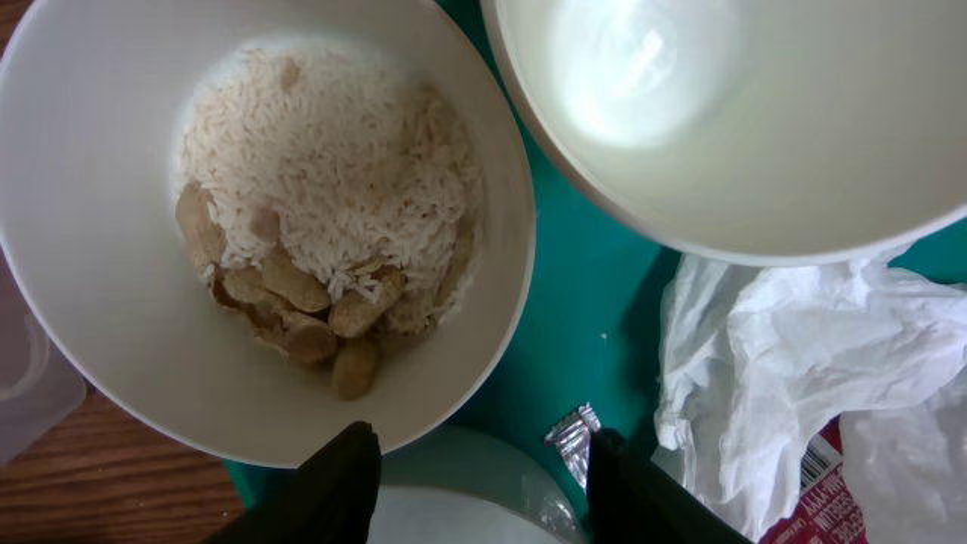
Within 20 mm, is the end effector aimed at the teal tray at (579, 360)? True or false?
false

The white bowl at (109, 59), left or right of the fingertips, and how much? In mm, please.
85 mm left

Along the approach axis only, how far from the fingertips to the white bowl at (109, 59)? In mm, please.
about 50 mm

In gripper-forward terms, how far away is the teal tray at (579, 360) from the tips? In mm, please.
about 61 mm

